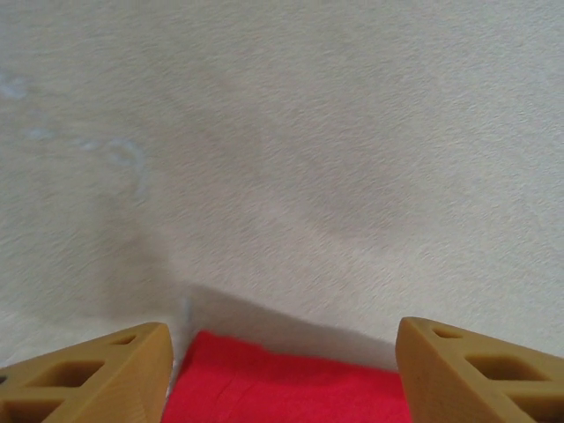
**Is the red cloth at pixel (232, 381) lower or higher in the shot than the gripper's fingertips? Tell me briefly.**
The red cloth at pixel (232, 381) is lower in the shot.

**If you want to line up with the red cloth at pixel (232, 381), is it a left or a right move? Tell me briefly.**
That's left.

